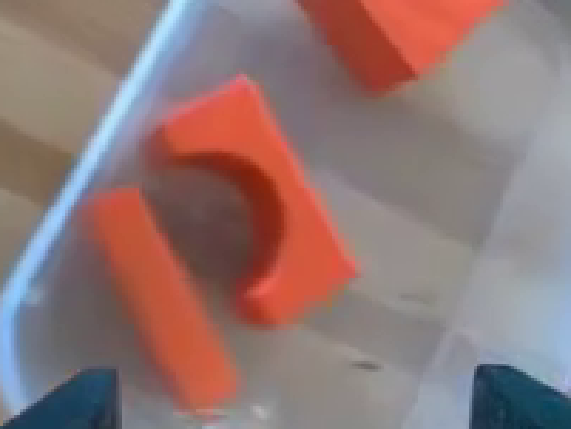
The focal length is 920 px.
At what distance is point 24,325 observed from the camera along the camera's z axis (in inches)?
9.74

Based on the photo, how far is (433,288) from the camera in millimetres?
291

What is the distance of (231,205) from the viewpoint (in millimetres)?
270

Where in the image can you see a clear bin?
[401, 188]

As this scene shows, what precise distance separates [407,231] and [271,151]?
6.7 centimetres

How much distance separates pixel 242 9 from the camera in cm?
27.8

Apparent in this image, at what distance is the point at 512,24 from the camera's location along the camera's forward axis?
30.9cm

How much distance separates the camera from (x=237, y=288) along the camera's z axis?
26.8 cm

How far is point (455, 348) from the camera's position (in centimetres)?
29.2

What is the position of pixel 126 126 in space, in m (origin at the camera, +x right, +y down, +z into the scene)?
(-0.046, -0.025, 0.261)

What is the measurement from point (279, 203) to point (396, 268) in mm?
61

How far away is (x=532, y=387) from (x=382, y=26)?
0.171 meters

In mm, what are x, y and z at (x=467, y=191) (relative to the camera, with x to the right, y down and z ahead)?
(57, -7, 298)

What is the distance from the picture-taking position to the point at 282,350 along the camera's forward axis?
0.272 metres
